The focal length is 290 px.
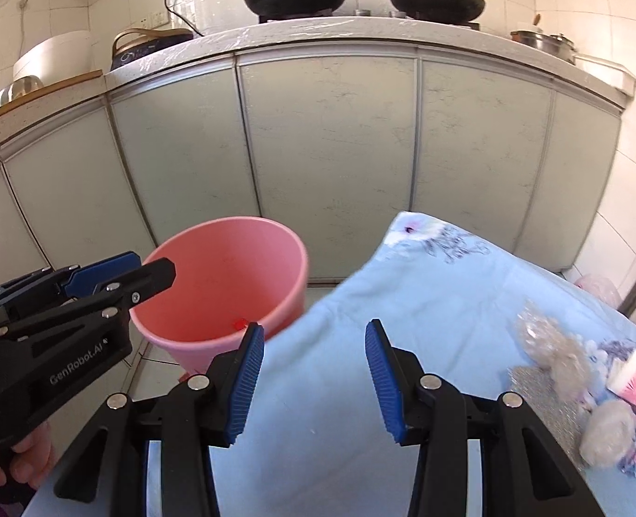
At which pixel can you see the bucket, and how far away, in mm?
(225, 287), 457 mm

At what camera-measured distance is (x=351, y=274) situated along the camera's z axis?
2.892ft

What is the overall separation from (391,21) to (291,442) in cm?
68.0

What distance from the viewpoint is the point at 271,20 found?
0.606 metres

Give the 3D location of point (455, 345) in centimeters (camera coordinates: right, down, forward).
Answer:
(12.6, 7.9, 23.1)

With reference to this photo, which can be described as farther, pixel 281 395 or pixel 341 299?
pixel 341 299

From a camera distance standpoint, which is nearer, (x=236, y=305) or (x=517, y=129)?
(x=236, y=305)

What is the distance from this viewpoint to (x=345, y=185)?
69.0 centimetres

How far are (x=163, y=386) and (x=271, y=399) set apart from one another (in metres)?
0.667

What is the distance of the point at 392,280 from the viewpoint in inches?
11.71

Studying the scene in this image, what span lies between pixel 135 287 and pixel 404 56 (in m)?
0.630

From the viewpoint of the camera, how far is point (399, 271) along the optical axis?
0.305 meters

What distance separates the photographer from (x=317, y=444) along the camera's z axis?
177 millimetres

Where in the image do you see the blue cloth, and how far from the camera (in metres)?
(429, 301), 0.272 metres

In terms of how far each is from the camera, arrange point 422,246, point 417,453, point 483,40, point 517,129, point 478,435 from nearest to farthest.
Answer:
point 478,435 → point 417,453 → point 422,246 → point 483,40 → point 517,129

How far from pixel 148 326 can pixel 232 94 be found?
517 mm

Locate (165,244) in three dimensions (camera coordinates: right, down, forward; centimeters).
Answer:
(-21.4, -1.9, 36.0)

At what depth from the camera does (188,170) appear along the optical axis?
2.191ft

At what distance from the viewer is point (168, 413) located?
6.0 cm
